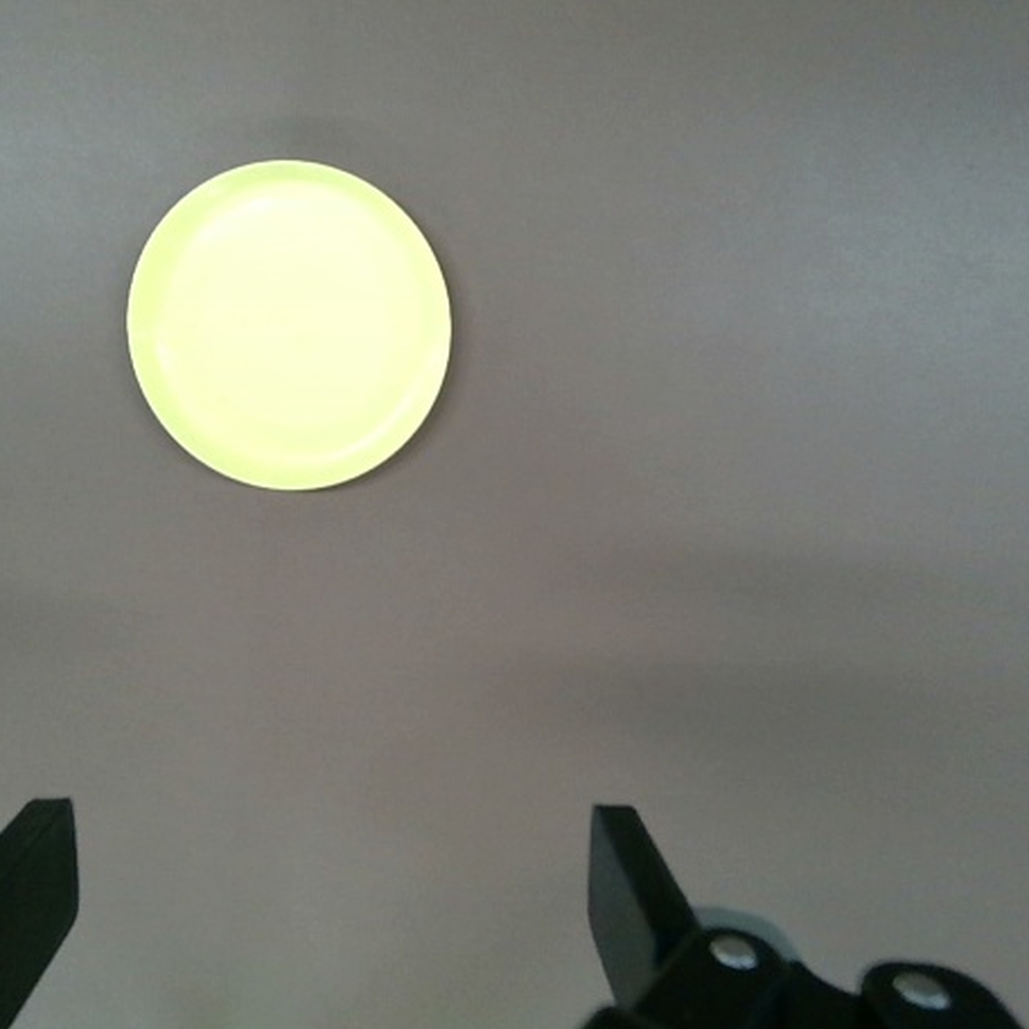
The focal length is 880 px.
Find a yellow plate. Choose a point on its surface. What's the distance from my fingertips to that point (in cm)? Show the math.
Where the fingertips would meet: at (343, 827), depth ≈ 16.4 cm
Yellow plate: at (287, 292), depth ≈ 50.5 cm
Forward = object depth − fingertip depth = 50.5 − 16.4 = 34.1 cm
Right of the fingertips ≈ -5.4 cm
Down from the fingertips ≈ -18.5 cm
Total distance = √(forward² + right² + down²) = √(34.1² + (-5.4)² + (-18.5)²) = 39.2 cm
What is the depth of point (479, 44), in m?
0.482
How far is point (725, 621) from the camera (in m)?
0.544
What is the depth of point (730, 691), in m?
0.553
